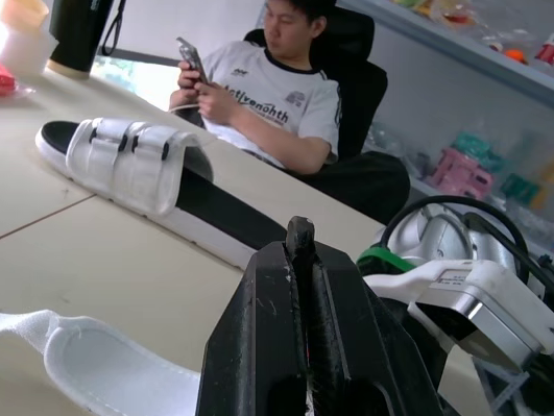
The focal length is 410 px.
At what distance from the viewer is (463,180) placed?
4.578 ft

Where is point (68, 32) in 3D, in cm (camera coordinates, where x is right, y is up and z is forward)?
(-29.7, 25.0, 57.4)

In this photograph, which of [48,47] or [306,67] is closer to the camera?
[48,47]

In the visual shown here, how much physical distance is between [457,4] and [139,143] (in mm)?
1228

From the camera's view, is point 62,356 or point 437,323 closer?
point 62,356

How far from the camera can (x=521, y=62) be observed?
125.7 centimetres

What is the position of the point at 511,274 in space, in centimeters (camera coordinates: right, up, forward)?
(9.9, -2.8, 17.6)

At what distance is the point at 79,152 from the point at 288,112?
80.6 cm

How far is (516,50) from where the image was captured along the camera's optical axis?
1.253 m

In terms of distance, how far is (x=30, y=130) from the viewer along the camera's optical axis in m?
0.404

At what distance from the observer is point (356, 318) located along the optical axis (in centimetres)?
6.6

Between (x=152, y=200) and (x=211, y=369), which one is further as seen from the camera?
(x=152, y=200)

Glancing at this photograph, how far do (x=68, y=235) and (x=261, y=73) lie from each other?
3.014 feet

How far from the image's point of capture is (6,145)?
1.188 feet

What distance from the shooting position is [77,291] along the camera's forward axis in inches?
10.22

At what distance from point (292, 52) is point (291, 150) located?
29.9 cm

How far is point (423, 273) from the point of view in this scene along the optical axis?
210mm

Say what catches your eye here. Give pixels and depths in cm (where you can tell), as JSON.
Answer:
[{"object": "sandal", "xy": [147, 176], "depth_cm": 35.3}, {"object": "loose white strap", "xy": [78, 365]}]
